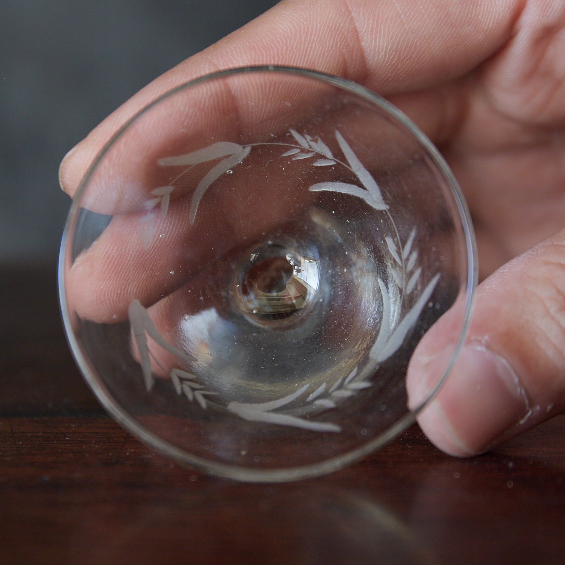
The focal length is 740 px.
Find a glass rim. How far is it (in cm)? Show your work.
Location: (300, 469)
Endpoints: (165, 455), (399, 110)
Size in pixels = sqrt((399 - 165)**2 + (455 - 110)**2) = 417 px
Actual size ~ 5.8 cm
Depth = focal length * actual size / size in pixels = 740 * 5.8 / 417 = 10.3 cm
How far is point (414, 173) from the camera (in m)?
0.11
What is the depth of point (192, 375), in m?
0.12
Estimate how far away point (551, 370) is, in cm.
11.6
